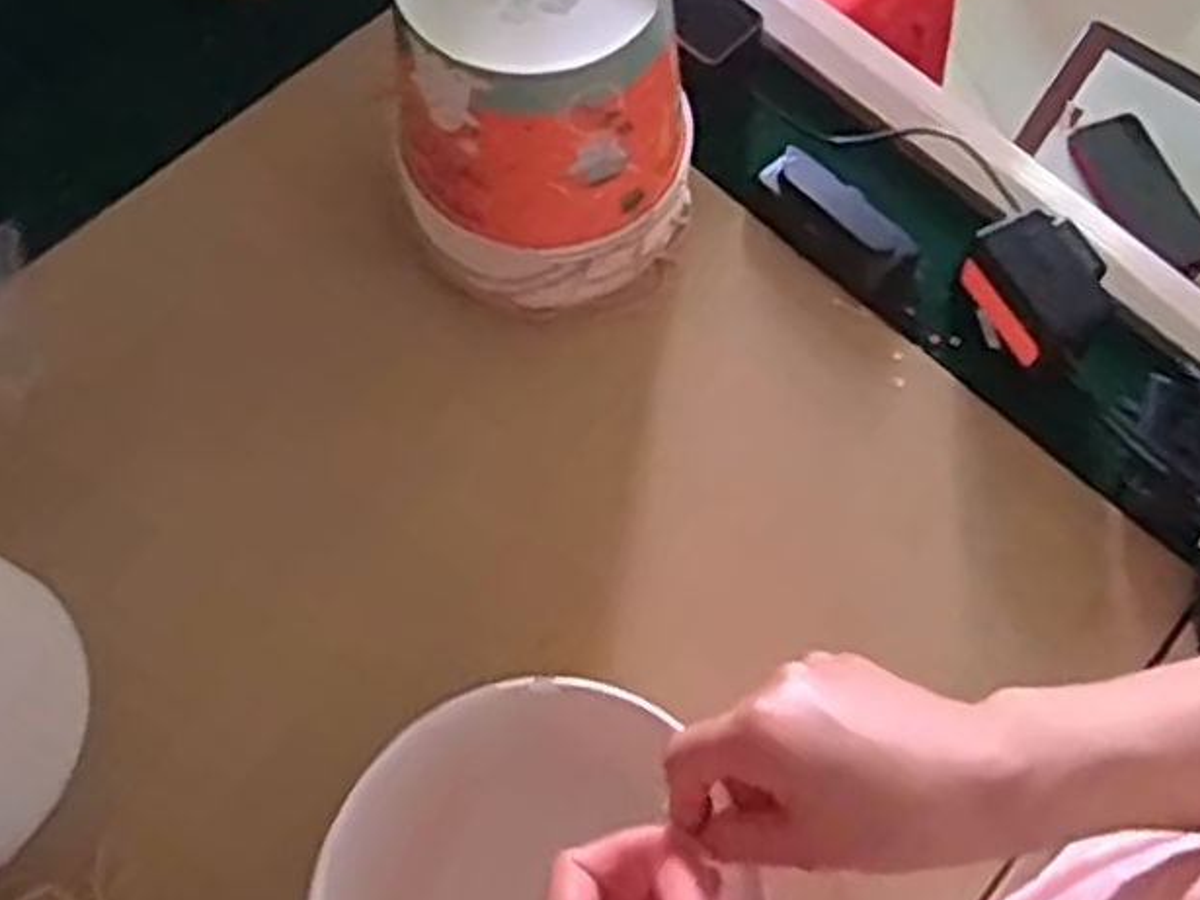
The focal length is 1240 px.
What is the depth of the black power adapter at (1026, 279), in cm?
70.2
